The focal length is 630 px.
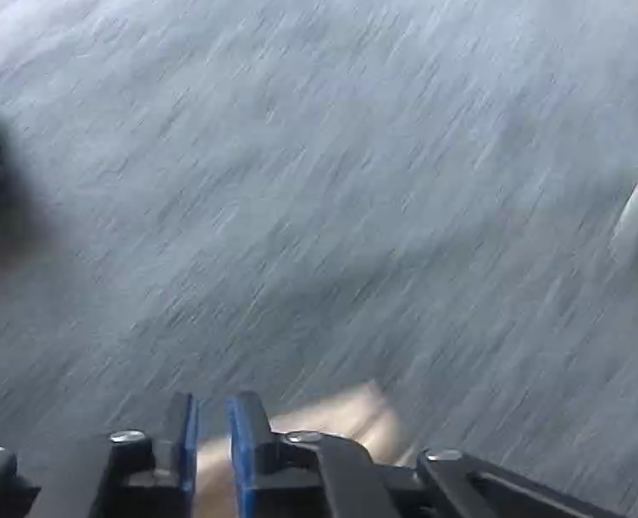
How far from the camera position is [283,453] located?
9.9 cm

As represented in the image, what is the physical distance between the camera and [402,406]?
0.191 metres

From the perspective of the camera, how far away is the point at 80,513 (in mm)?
67

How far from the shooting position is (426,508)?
0.268 ft

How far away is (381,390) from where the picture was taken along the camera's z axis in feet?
0.645

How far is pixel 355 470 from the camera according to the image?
8.6cm
